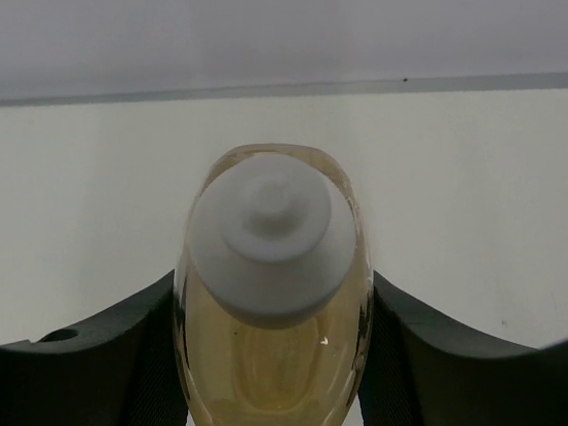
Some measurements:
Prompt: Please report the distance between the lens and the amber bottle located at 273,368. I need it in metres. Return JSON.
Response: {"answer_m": 0.099}

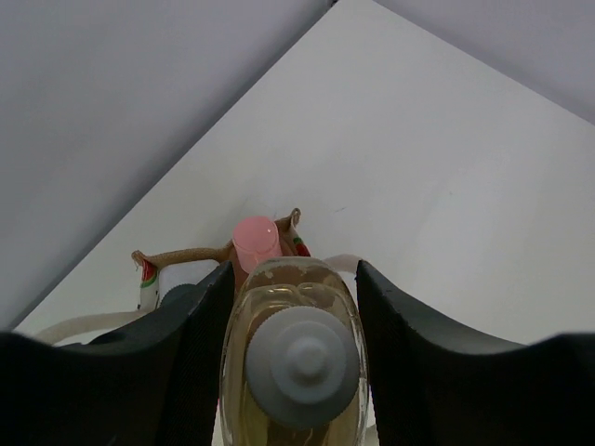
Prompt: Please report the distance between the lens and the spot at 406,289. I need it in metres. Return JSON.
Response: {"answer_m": 0.432}

